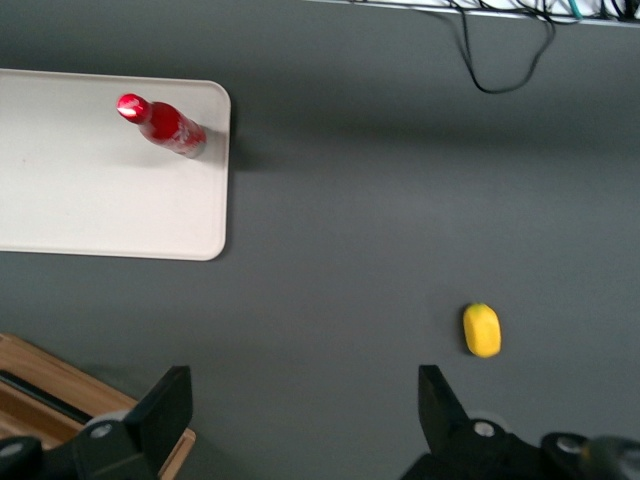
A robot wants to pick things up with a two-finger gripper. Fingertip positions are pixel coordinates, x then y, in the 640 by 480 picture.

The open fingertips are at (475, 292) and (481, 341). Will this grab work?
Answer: No

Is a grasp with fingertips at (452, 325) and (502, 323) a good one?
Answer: Yes

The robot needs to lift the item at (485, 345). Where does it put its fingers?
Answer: [[450, 330], [505, 325]]

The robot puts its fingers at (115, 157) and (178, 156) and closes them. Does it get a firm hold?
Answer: No

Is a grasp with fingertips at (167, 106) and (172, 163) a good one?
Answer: No

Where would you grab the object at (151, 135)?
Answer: [[129, 146], [170, 92]]

